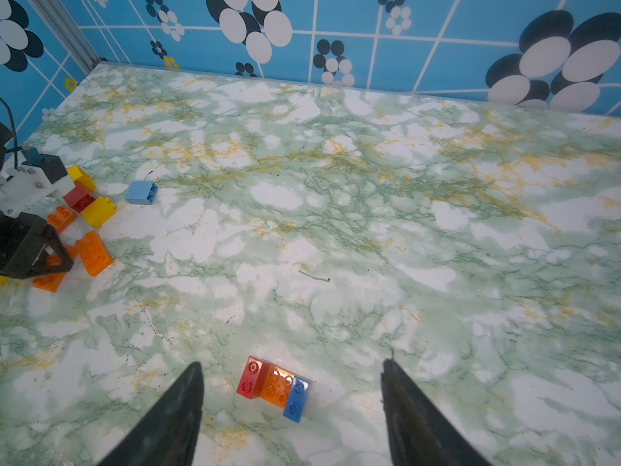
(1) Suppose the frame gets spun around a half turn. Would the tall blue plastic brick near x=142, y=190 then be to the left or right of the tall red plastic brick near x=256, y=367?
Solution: right
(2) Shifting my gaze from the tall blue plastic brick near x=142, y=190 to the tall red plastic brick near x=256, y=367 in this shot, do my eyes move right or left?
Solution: right
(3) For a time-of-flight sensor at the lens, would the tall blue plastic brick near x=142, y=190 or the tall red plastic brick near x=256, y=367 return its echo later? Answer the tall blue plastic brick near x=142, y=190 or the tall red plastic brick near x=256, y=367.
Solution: the tall blue plastic brick
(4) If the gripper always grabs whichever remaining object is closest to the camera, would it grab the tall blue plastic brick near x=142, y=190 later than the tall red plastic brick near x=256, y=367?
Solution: yes
